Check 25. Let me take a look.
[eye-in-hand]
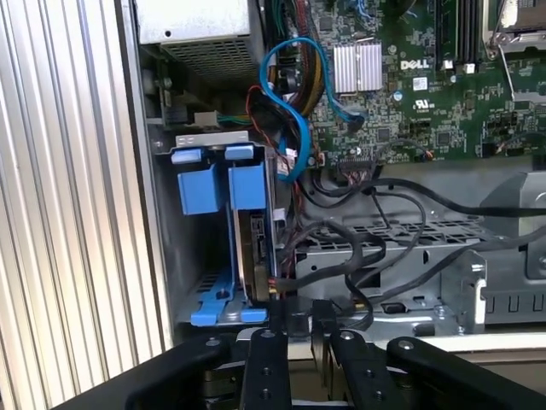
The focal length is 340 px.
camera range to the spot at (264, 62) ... 0.23 meters
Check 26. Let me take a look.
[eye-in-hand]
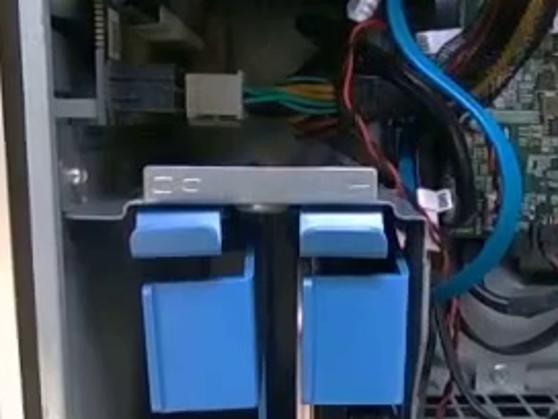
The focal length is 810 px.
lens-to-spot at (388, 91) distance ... 0.22 meters
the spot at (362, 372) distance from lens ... 0.16 meters
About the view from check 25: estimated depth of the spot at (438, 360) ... 0.10 meters
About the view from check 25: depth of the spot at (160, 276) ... 0.21 meters
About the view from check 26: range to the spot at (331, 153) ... 0.24 meters
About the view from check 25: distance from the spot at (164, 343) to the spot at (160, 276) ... 0.04 meters
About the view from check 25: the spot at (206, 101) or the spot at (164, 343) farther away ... the spot at (206, 101)
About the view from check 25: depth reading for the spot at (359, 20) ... 0.31 meters
